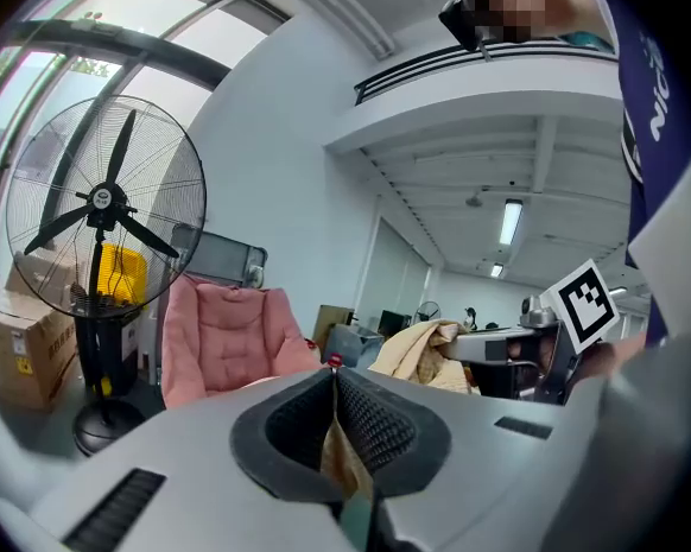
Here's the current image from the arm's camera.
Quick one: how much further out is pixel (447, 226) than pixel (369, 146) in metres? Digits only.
1.52

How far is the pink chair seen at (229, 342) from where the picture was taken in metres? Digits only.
0.77

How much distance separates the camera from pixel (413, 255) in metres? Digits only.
4.45

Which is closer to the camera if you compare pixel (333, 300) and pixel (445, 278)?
pixel (333, 300)

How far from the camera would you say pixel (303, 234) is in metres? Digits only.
1.81

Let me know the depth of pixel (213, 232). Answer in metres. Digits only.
1.16

